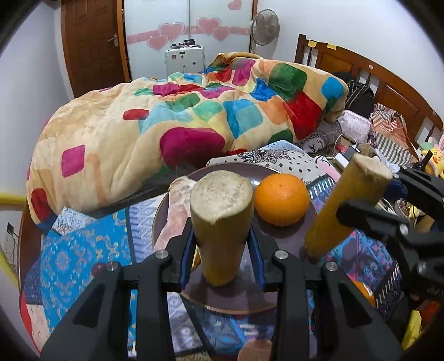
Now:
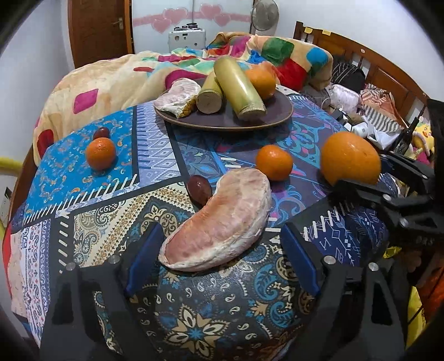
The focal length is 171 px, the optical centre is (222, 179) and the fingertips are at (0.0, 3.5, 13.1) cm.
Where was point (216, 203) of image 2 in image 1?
out of view
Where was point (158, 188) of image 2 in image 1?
[184, 355]
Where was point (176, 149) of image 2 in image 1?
[192, 315]
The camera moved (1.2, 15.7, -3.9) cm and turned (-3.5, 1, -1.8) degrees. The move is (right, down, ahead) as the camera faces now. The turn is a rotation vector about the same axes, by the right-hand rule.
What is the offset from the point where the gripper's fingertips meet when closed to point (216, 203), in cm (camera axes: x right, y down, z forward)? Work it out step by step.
In image 1: out of view, so can't triangulate
Estimated depth ≈ 11.7 cm
Right of the camera = (x − centre x) × depth ÷ focal length = (216 − 222) × 11.7 ÷ 171 = -0.4 cm
Down from the camera = (y − centre y) × depth ÷ focal length = (203 − 179) × 11.7 ÷ 171 = 1.6 cm
Offset = (right, down, depth) − fingertips = (-0.4, 1.6, 11.7) − (0.0, 3.5, 13.1) = (-0.4, -1.9, -1.4) cm
Is that point where the fingertips would close? no
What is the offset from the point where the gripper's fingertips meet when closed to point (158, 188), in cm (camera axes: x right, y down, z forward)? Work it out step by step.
In image 1: (184, 355)
Lens distortion: too large to triangulate
Estimated depth ≈ 14.1 cm
Right of the camera ≈ -5.6 cm
Down from the camera ≈ 0.8 cm
Offset = (right, down, depth) − fingertips = (-5.6, 0.8, 14.1) − (0.0, 3.5, 13.1) = (-5.6, -2.7, 1.0) cm
Is that point where the fingertips would close? no
